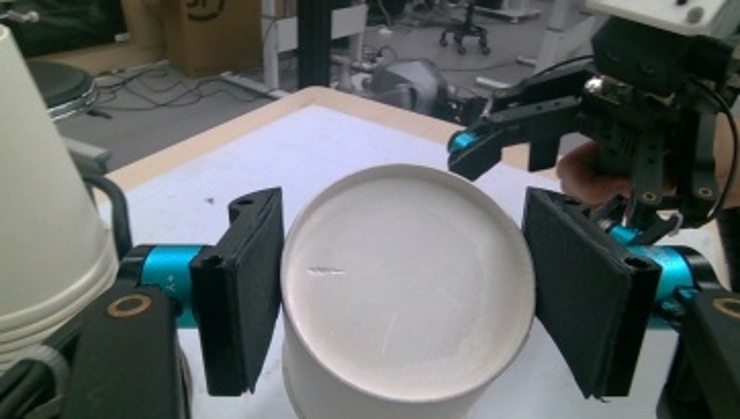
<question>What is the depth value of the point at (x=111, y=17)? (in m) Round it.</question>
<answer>2.46 meters</answer>
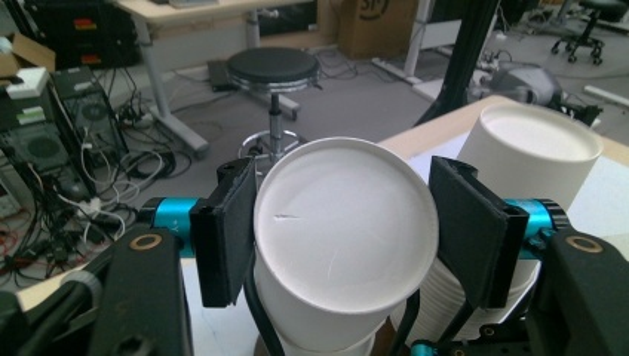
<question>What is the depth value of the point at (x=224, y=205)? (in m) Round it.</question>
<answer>0.08 meters</answer>
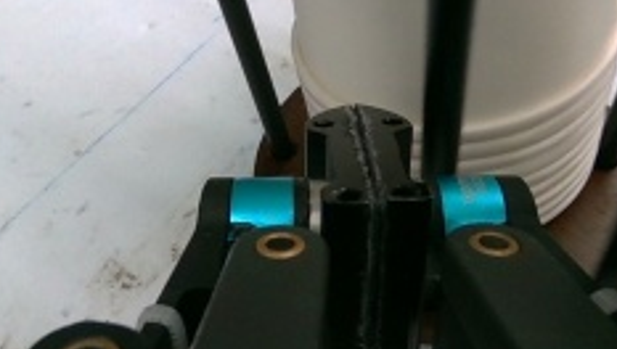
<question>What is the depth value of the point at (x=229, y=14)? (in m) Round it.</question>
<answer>0.14 meters</answer>
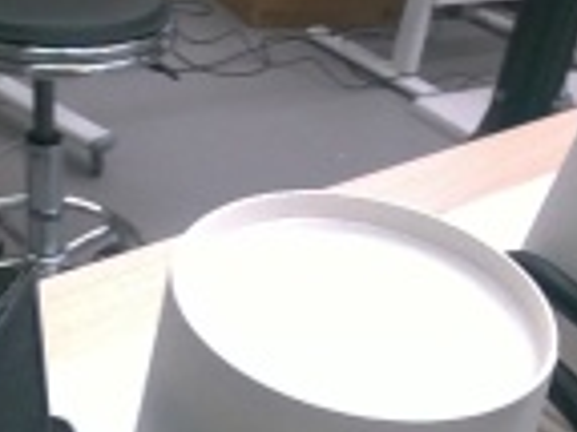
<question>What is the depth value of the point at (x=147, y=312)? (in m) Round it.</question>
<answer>0.37 meters</answer>
